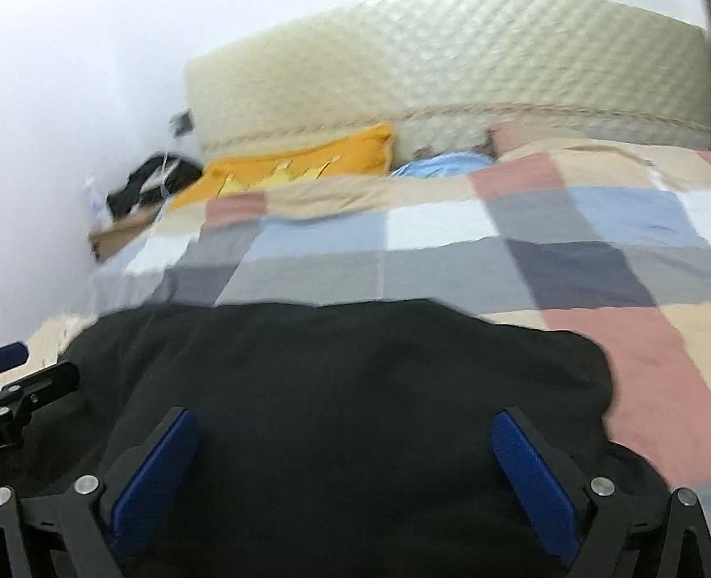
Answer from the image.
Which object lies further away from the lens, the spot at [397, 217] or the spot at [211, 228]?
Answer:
spot at [211, 228]
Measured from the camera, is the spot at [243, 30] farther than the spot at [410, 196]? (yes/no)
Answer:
yes
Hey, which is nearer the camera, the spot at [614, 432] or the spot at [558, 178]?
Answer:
spot at [614, 432]
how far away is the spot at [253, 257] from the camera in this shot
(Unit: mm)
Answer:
639
